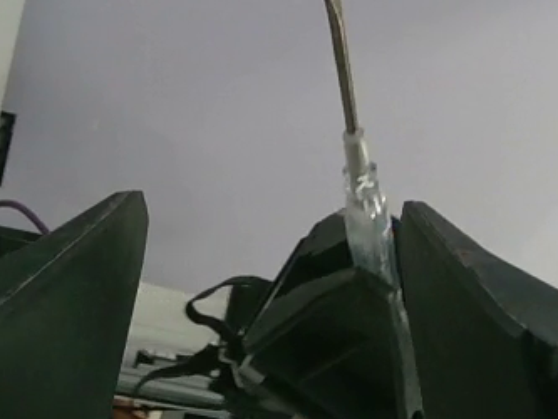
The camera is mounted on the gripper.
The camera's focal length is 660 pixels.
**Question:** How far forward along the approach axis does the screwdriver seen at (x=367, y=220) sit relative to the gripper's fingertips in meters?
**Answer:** 0.011 m

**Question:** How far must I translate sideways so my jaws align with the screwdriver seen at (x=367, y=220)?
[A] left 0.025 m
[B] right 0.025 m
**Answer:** B

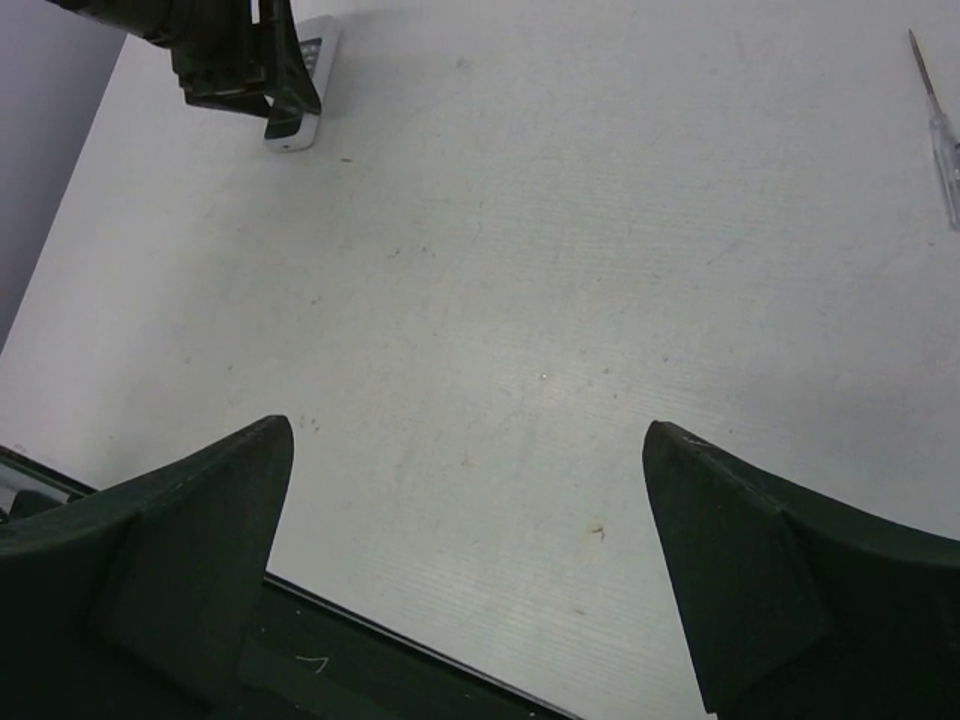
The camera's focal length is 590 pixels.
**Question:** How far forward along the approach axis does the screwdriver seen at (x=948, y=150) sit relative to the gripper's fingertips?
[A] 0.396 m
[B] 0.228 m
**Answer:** B

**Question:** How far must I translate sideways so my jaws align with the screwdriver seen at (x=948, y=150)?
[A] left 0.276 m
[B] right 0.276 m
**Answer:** B

